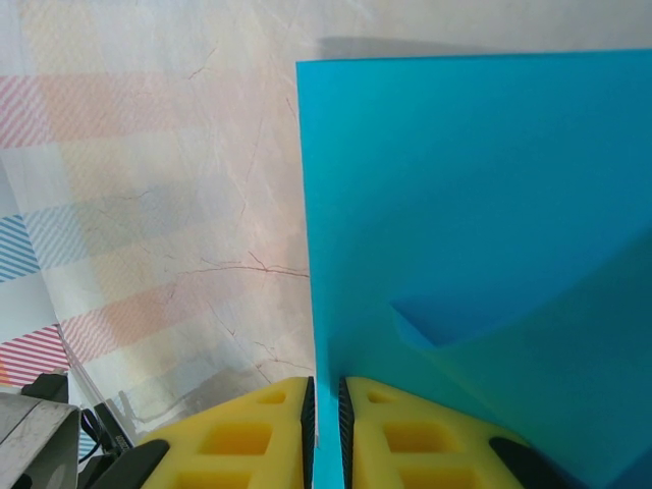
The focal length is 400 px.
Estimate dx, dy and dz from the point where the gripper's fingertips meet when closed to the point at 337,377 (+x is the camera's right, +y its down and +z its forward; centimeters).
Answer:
(0.2, -0.4, 0.1)

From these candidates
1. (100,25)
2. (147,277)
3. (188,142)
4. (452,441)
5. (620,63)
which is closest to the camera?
(620,63)

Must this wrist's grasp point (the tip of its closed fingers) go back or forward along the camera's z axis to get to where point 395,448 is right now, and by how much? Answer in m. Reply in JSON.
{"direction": "back", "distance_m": 0.023}

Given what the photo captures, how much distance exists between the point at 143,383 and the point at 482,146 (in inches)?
10.87

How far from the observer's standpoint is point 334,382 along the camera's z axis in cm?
9.5

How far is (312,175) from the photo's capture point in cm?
7.8

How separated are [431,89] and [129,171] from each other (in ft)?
0.467

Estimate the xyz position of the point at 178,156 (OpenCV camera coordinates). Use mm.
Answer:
(-45, -28, 125)

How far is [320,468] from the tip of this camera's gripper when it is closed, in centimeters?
3.2

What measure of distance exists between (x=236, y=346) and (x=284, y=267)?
0.050 m

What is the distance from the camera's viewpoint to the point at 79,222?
0.262 metres

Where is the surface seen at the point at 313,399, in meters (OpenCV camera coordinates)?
(-0.002, 0.033, 0.087)

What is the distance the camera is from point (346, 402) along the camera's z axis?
8.0 centimetres

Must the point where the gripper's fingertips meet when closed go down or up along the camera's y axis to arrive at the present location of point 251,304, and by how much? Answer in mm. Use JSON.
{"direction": "up", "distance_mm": 18}

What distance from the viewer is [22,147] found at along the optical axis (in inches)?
13.40

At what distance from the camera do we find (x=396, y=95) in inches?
2.32

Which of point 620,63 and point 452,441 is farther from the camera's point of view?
point 452,441

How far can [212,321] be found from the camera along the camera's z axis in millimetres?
145

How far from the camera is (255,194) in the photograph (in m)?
0.100

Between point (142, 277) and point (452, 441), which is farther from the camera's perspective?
point (142, 277)

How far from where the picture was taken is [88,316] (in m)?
0.353

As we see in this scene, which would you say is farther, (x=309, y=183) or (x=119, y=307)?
(x=119, y=307)

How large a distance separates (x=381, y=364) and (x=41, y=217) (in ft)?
1.381

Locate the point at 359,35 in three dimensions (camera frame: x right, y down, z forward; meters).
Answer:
(0.006, -0.034, 0.064)

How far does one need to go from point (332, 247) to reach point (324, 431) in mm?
54

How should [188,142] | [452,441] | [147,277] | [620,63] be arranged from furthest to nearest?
[147,277]
[188,142]
[452,441]
[620,63]

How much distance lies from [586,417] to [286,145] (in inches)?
2.74
